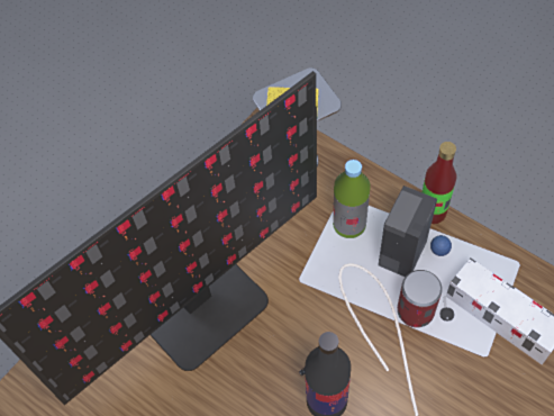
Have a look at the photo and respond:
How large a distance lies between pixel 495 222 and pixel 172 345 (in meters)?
1.456

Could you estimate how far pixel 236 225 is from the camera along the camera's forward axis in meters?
1.393

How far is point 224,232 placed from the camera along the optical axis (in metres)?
1.376

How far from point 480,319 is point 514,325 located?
8.6 cm

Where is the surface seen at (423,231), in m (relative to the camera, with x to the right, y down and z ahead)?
(0.267, 0.042, 1.425)

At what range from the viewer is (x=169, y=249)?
1.275m

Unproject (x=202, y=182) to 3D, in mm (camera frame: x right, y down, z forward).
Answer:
(-115, -39, 1214)

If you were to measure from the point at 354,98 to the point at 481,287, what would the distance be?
1532 millimetres

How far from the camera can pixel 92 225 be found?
2662 mm

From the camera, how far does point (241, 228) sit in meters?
1.415

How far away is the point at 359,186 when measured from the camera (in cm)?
146.2

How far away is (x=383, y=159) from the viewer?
2.745m

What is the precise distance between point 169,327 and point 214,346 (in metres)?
0.097

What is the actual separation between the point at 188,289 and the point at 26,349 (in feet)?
1.106

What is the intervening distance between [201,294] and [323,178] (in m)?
0.380

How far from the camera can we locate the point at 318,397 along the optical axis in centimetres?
130.7

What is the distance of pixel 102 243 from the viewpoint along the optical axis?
1126mm

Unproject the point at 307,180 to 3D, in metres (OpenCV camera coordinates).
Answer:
(0.058, -0.052, 1.482)
